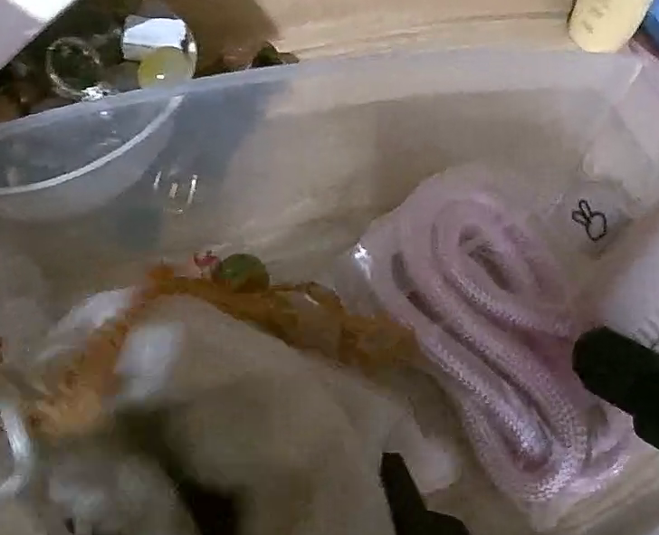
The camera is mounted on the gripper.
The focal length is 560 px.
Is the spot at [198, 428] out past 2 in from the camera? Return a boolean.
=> true
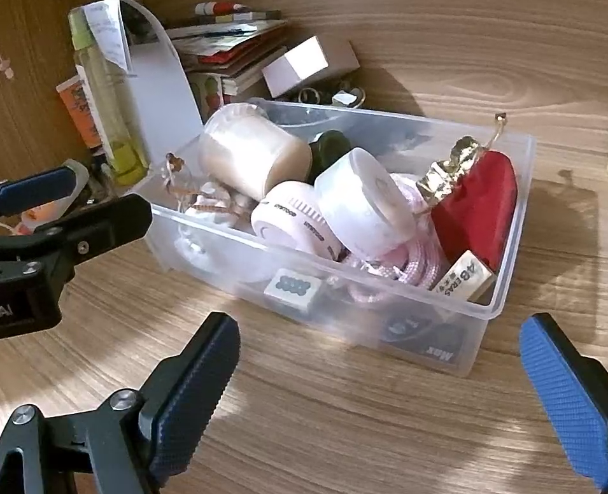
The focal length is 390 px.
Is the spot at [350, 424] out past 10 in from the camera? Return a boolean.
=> false
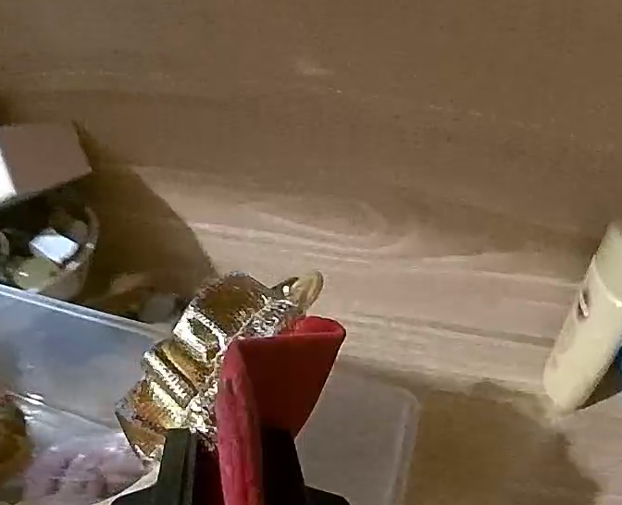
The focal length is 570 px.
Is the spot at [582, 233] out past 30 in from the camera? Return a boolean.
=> false
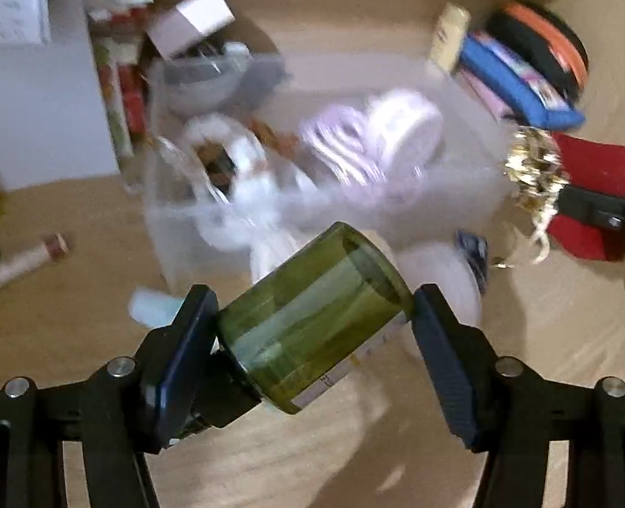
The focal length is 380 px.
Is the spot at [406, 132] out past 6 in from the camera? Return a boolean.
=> true
